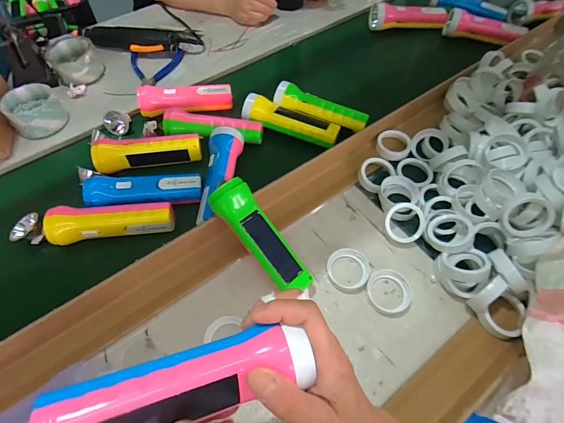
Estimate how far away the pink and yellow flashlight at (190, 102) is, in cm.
59.2
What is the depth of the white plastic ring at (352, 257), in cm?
43.6
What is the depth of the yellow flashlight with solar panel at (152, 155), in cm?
52.3
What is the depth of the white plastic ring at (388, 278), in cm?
41.7
